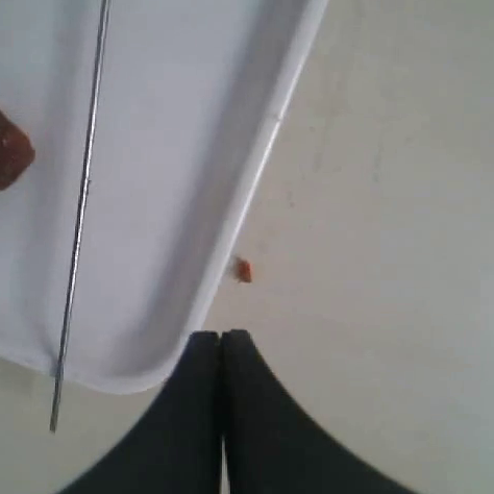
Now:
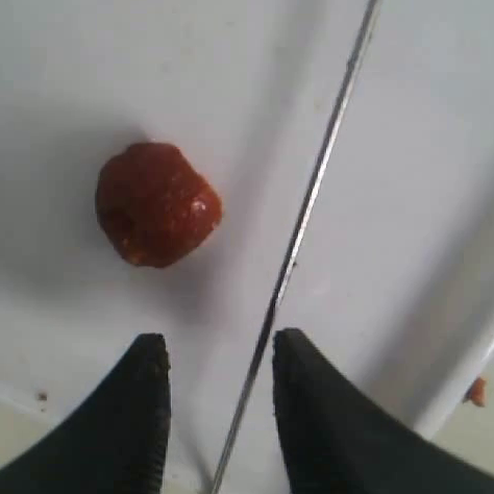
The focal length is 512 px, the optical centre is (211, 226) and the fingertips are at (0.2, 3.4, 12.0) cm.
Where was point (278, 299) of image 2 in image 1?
[83, 208]
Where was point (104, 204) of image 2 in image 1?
out of view
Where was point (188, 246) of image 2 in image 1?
[11, 176]
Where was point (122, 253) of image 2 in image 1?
out of view
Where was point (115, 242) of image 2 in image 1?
out of view
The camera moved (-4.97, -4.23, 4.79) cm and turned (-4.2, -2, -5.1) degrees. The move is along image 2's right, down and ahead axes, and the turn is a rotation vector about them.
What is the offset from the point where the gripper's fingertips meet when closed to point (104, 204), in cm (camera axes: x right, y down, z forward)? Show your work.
Same point in image 1: out of view, so can't triangulate
Depth by eye ≈ 11.9 cm
Right of the camera = (x - centre x) × depth / focal length = (104 - 211) × 11.9 / 512 = -2.5 cm
Down from the camera = (y - centre y) × depth / focal length = (204 - 226) × 11.9 / 512 = -0.5 cm
From the fingertips = (right, down, depth) - fingertips = (-2.5, -0.5, 11.9) - (0.2, 3.4, 12.0) = (-2.7, -3.9, -0.1) cm
Between the fingers? no
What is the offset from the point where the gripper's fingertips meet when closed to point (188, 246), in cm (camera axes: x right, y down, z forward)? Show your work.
Same point in image 1: (11, 176)
Lens distortion: small
With the camera's turn undone = (11, 176) rotated by (4.2, 2, 5.1) degrees = (36, 122)
Shift in x = 36 - 188 = -152 px
Pixels from centre = 36 - 211 = -175 px
Depth = (focal length × move right - pixels from centre × move ahead) / shift = (512 × (-4.97) - (-175) × 4.79) / (-152) = (-2544.64 - (-838.25)) / (-152) = -1706.39 / (-152) = 11.2 cm
Right of the camera = (x - centre x) × depth / focal length = (188 - 211) × 11.2 / 512 = -0.5 cm
Down from the camera = (y - centre y) × depth / focal length = (246 - 226) × 11.2 / 512 = 0.4 cm
From the fingertips = (right, down, depth) - fingertips = (-0.5, 0.4, 11.2) - (0.2, 3.4, 12.0) = (-0.7, -3.0, -0.8) cm
Between the fingers? no
